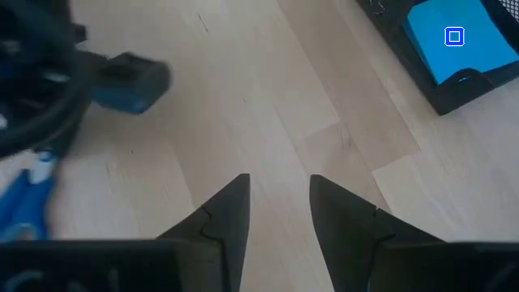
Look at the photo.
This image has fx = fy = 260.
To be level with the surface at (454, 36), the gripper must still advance 14.5 centimeters.
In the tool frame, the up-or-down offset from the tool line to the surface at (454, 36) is 6.4 centimeters up.
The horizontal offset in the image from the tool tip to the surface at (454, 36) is 15.6 centimeters to the right.
